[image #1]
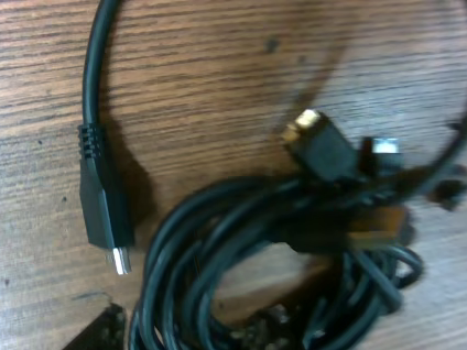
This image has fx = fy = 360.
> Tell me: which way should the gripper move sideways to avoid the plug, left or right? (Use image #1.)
Right
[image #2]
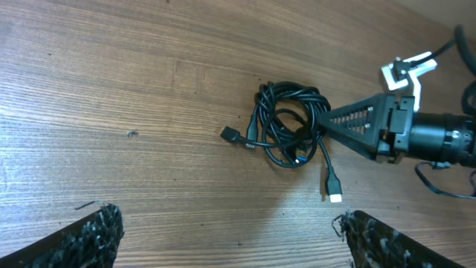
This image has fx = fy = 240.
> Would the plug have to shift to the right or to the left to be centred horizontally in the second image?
Left
